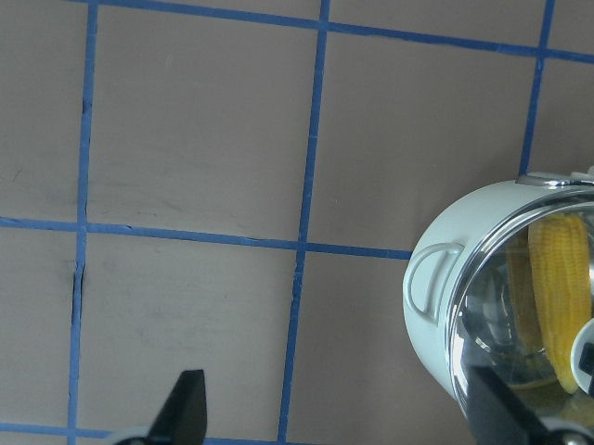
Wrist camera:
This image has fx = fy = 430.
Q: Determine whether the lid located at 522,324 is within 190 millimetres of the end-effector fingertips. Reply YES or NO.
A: NO
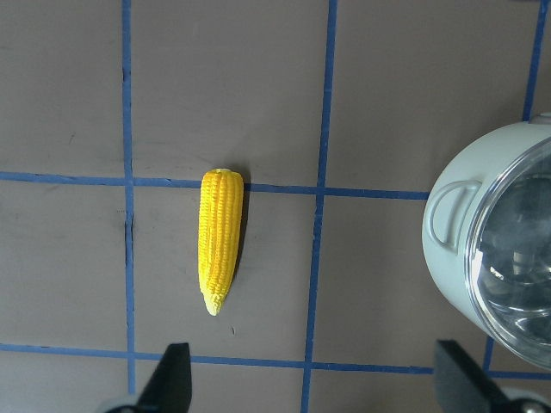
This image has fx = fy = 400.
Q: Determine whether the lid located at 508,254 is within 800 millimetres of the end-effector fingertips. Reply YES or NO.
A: YES
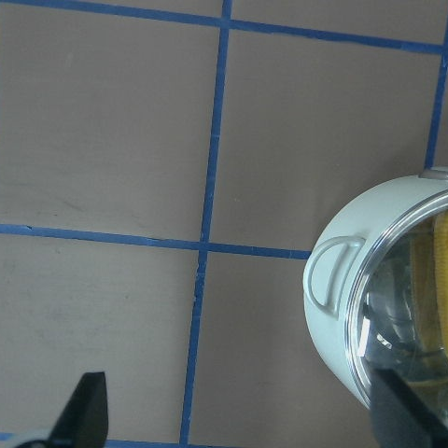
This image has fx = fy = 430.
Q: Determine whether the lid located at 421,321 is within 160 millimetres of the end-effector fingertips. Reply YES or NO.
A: NO
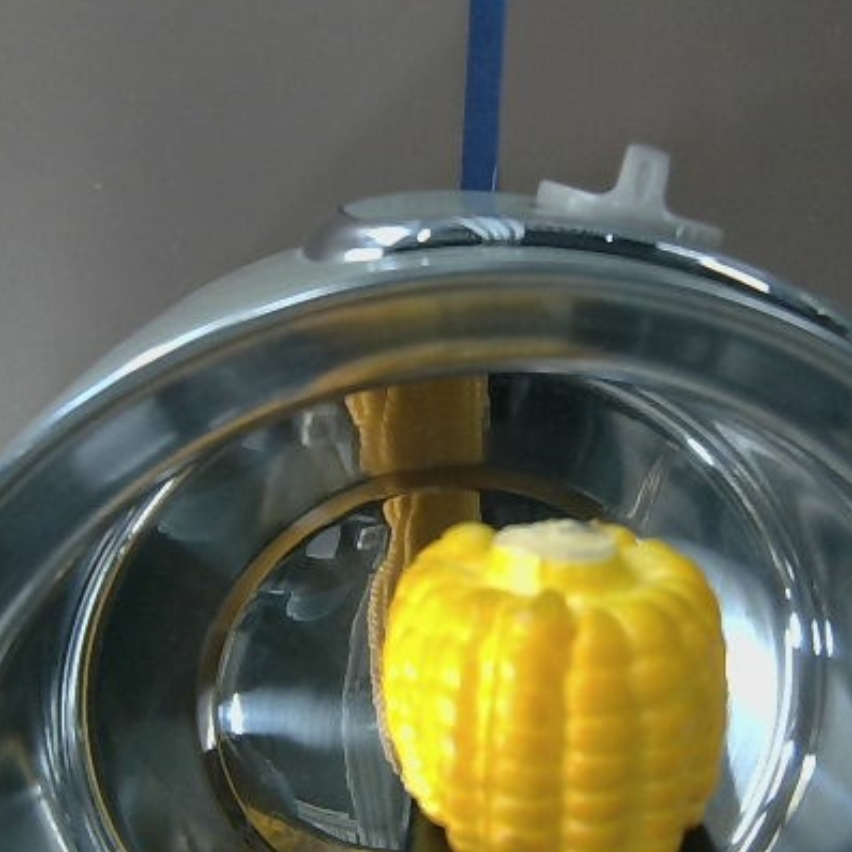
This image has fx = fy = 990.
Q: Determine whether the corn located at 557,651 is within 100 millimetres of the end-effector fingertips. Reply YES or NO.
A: YES
